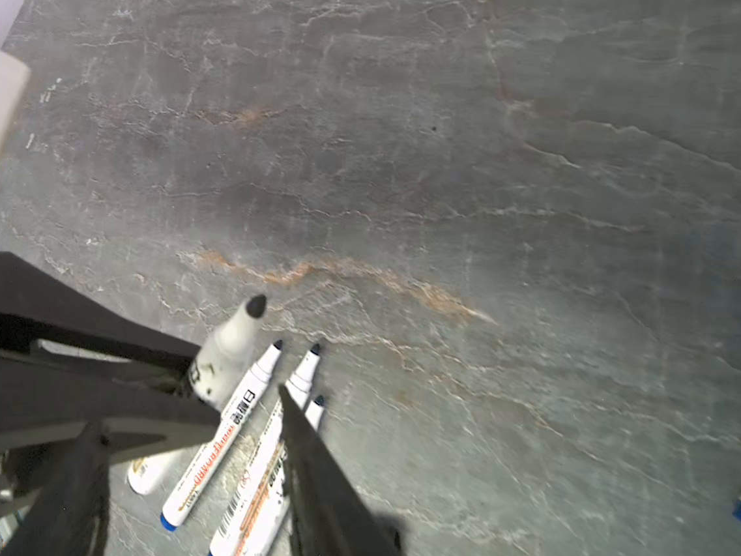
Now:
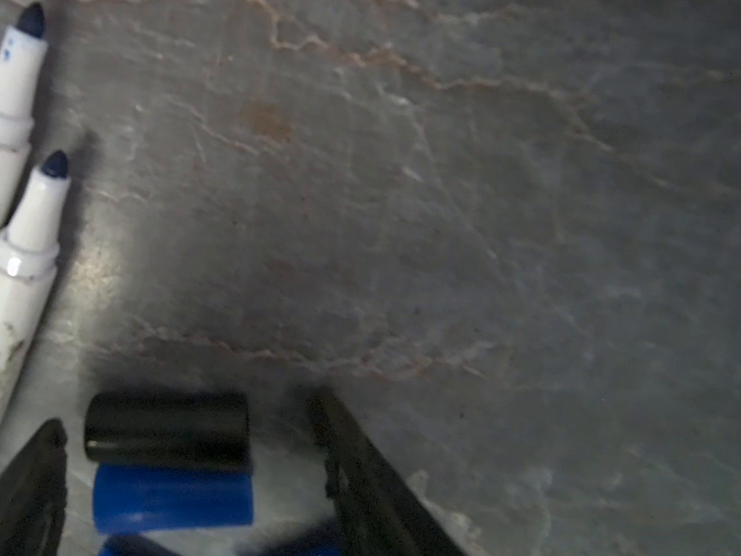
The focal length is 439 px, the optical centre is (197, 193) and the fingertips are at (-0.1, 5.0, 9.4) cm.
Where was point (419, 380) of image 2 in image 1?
[490, 547]
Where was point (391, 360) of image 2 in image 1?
[473, 530]
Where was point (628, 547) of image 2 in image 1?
out of view
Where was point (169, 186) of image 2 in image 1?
[362, 418]
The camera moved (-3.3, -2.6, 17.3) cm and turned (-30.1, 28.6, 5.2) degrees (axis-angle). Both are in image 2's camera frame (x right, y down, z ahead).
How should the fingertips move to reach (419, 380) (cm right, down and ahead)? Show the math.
Match in image 1: (490, 547)
Lens distortion: small
Corrected for the turn = (490, 547) rotated by (30.1, -28.6, -5.2) degrees = (219, 223)
Disparity in x = 219 - 419 = -200 px
Pixels from centre = 219 - 197 = 22 px
Depth = (focal length · move right - pixels from centre · move ahead) / disparity = (439 · (-3.3) - 22 · 17.3) / (-200) = (-1448.7 - 380.6) / (-200) = -1829.3 / (-200) = 9.1 cm
Right of the camera ≈ 4.6 cm
Down from the camera ≈ 3.7 cm
From the fingertips = (right, down, depth) - fingertips = (4.6, 3.7, 9.1) - (-0.1, 5.0, 9.4) = (4.7, -1.3, -0.3) cm
Between the fingers? maybe
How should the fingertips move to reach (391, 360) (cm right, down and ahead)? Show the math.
Match in image 1: (473, 530)
Lens distortion: small
Corrected for the turn = (473, 530) rotated by (30.1, -28.6, -5.2) degrees = (209, 216)
Disparity in x = 209 - 391 = -182 px
Pixels from centre = 209 - 197 = 12 px
Depth = (focal length · move right - pixels from centre · move ahead) / disparity = (439 · (-3.3) - 12 · 17.3) / (-182) = (-1448.7 - 207.6) / (-182) = -1656.3 / (-182) = 9.1 cm
Right of the camera ≈ 4.0 cm
Down from the camera ≈ 3.2 cm
From the fingertips = (right, down, depth) - fingertips = (4.0, 3.2, 9.1) - (-0.1, 5.0, 9.4) = (4.1, -1.8, -0.3) cm
Between the fingers? maybe
